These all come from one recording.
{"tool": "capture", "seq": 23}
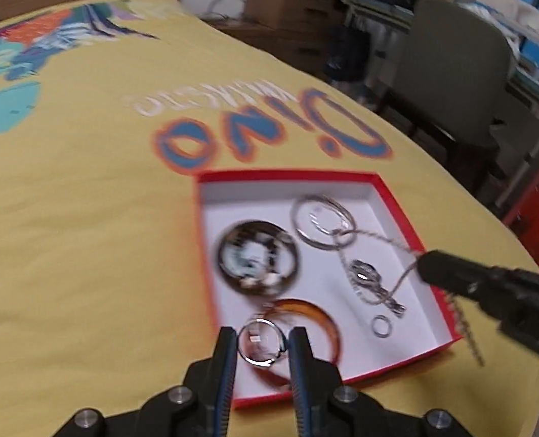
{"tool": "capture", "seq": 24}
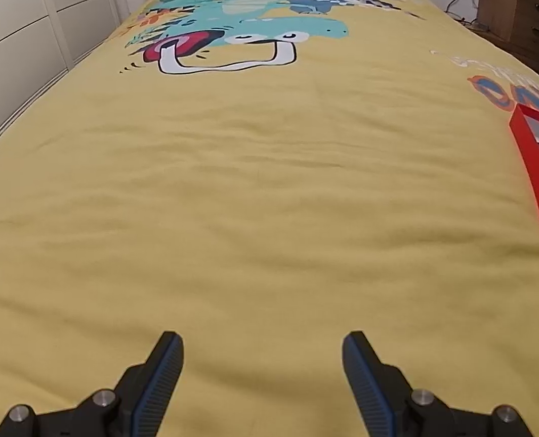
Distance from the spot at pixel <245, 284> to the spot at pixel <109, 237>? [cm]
13.2 centimetres

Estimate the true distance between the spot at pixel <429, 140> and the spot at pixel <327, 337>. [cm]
23.5 centimetres

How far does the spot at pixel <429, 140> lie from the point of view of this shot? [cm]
29.1 centimetres

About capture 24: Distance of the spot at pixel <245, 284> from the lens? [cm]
20.7 centimetres

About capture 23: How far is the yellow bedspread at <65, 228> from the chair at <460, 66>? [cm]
106.4 centimetres

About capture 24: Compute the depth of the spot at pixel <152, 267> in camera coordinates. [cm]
22.2 centimetres

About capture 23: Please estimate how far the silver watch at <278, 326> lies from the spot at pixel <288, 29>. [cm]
172.9 centimetres

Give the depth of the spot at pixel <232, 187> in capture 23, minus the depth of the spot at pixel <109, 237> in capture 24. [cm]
5.8 centimetres

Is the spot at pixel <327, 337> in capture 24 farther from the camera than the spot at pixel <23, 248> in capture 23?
no

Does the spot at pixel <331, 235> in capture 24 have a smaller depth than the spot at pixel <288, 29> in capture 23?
yes

